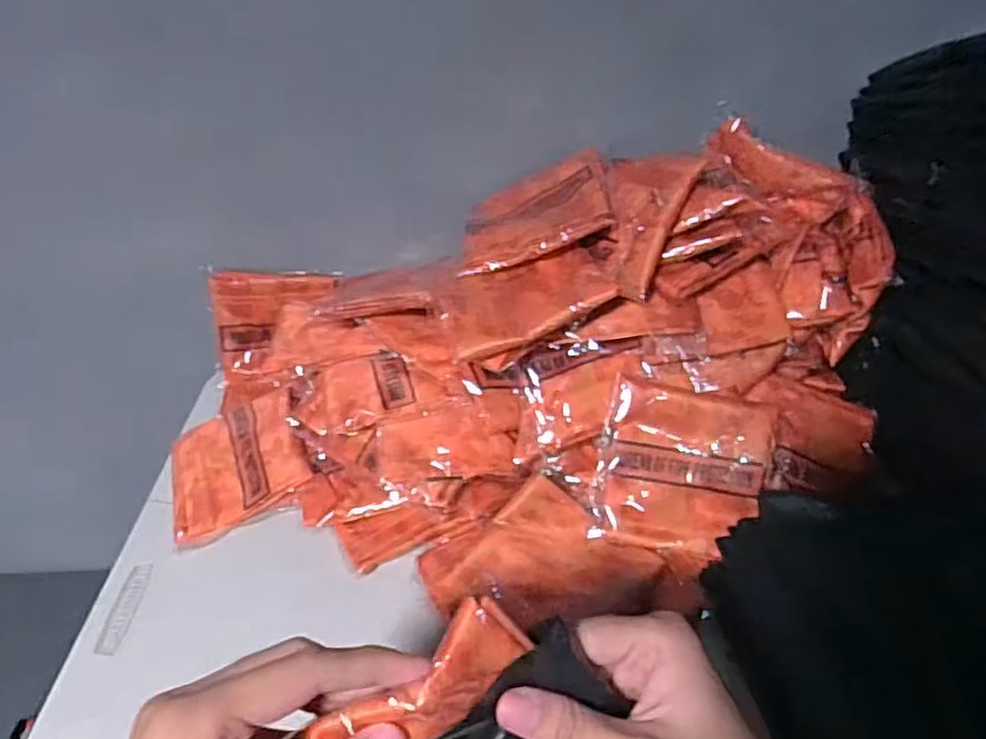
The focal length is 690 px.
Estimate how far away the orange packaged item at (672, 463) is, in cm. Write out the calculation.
Opposite edges: (597, 464), (772, 465)
Actual size ≈ 13.4 cm
Size in the image = √((772 - 597)² + (465 - 464)²) = 175 px
Distance = focal length × actual size / size in the image = 690 × 13.4 / 175 = 52.8 cm
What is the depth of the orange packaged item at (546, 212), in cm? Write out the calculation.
Opposite edges: (462, 254), (607, 186)
Actual size ≈ 13.1 cm
Size in the image = √((607 - 462)² + (254 - 186)²) = 160 px
Distance = focal length × actual size / size in the image = 690 × 13.1 / 160 = 56.5 cm
